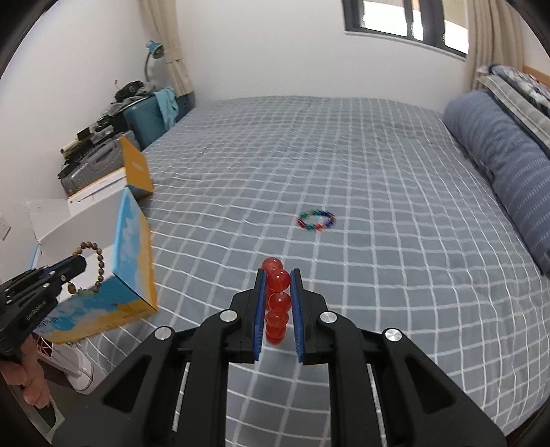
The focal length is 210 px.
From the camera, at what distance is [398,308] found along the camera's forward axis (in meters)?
0.25

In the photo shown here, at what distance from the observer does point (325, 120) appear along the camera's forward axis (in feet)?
2.66

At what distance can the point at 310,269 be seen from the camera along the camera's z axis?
0.32 metres

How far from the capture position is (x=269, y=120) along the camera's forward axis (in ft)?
2.84

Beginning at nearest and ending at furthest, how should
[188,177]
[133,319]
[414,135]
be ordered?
1. [133,319]
2. [188,177]
3. [414,135]

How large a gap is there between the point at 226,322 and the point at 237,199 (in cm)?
41.7

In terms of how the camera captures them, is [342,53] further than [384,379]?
Yes

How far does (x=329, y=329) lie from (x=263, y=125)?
3.002ft

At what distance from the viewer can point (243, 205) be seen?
0.45 metres

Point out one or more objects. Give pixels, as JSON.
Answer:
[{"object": "red bead bracelet", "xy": [276, 302]}]

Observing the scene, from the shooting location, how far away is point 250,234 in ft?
1.26

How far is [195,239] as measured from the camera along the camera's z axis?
38.4cm

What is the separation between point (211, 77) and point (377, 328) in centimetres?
142.7

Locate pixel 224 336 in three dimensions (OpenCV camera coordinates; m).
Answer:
(-0.020, 0.040, 0.066)

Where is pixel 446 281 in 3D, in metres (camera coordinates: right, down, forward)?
(0.274, 0.094, 0.260)

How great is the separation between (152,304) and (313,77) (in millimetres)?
1174

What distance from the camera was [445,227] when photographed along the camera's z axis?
0.34 metres

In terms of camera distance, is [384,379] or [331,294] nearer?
[384,379]
